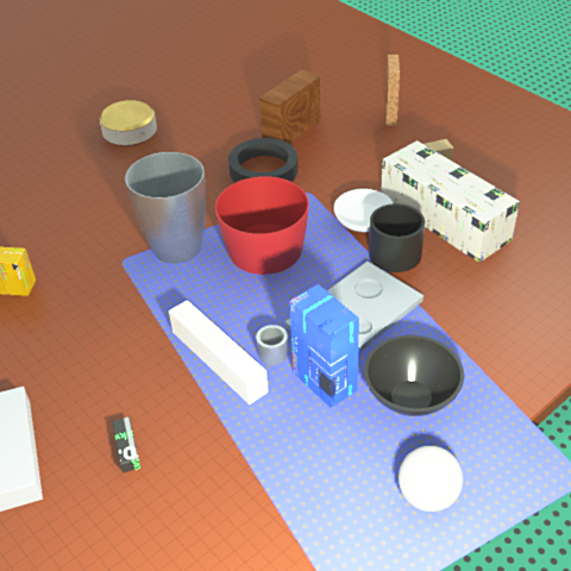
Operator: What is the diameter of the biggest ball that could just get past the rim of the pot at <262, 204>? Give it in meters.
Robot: 0.12 m
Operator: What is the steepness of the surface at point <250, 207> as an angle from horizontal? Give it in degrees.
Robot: 81°
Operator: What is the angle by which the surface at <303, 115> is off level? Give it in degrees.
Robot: 90°
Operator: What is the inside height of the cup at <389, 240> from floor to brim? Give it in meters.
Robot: 0.06 m
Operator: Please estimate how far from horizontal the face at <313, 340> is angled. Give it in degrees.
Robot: 90°
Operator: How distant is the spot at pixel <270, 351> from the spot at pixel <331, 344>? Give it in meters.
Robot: 0.12 m
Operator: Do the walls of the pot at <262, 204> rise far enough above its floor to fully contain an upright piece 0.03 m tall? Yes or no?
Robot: Yes
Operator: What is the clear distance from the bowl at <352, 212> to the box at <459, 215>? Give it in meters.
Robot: 0.01 m
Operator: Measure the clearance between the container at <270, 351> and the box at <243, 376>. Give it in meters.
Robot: 0.02 m
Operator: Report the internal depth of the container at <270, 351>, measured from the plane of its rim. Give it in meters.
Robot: 0.03 m
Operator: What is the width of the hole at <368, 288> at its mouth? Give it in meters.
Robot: 0.04 m
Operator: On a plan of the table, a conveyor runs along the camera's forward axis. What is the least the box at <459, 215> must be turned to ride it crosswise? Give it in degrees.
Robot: 51°
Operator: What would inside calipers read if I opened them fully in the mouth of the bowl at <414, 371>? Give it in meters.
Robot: 0.10 m
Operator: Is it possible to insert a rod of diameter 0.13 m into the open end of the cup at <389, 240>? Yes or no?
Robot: No
